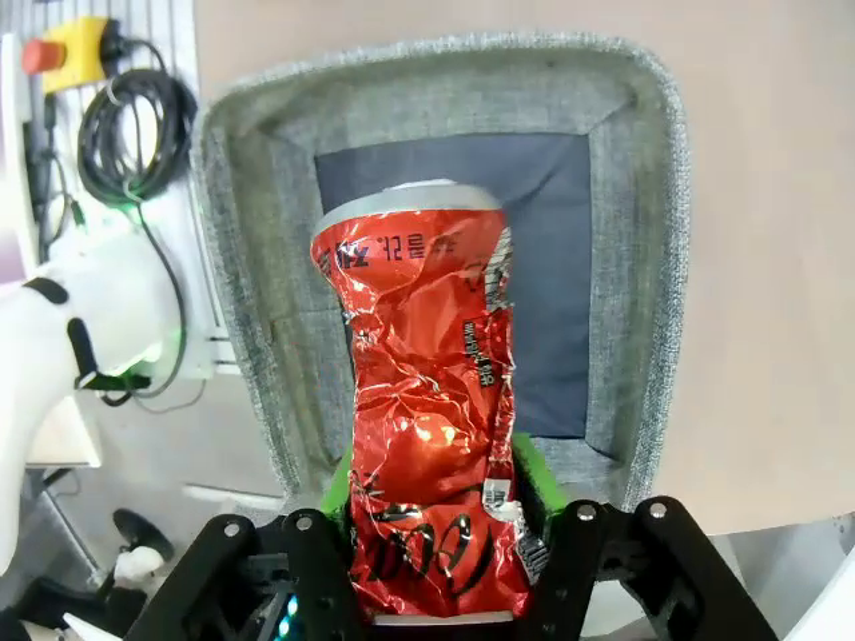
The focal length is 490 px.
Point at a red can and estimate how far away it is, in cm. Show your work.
Position in the image: (425, 428)
Endpoints: (354, 417), (513, 408)
Size in pixels = sqrt((513 - 354)^2 + (417 - 408)^2) = 159 px
Actual size ≈ 4.1 cm
Depth = focal length * actual size / size in pixels = 490 * 4.1 / 159 = 12.6 cm
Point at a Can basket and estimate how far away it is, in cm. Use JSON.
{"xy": [644, 175], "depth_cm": 22.1}
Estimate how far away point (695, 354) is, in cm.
29.3
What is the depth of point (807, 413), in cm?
29.4
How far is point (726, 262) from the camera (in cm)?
26.5
